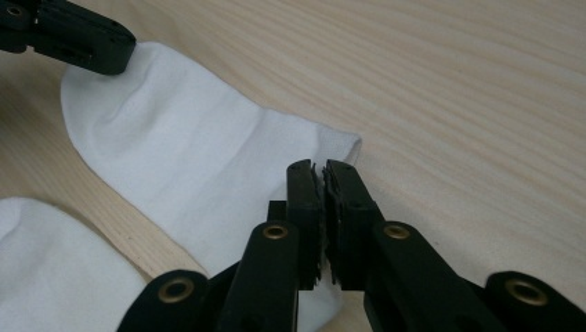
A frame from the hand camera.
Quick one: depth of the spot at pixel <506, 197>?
It's 13.8 cm away.
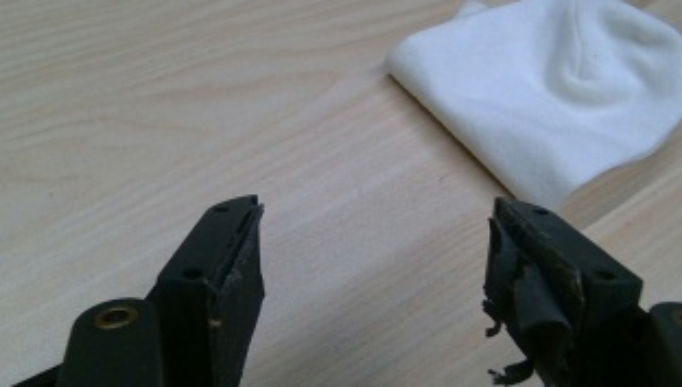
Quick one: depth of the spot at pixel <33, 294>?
It's 12.6 cm away.
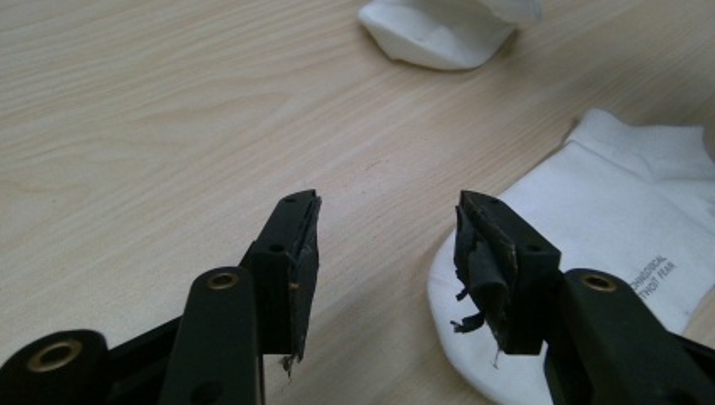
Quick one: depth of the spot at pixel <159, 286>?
It's 12.7 cm away.
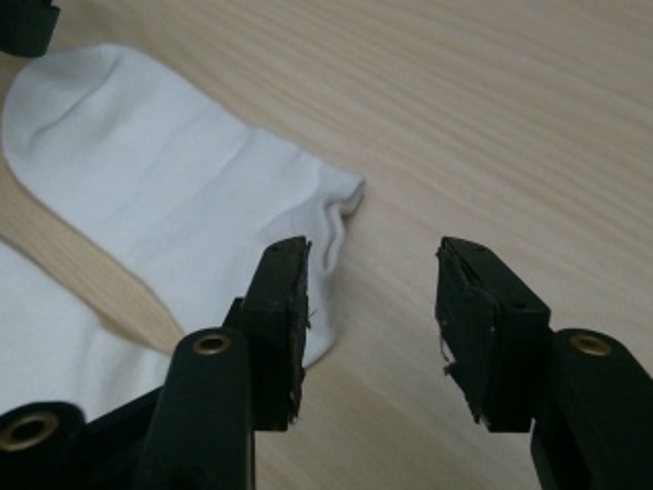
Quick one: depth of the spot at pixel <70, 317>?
It's 16.6 cm away.
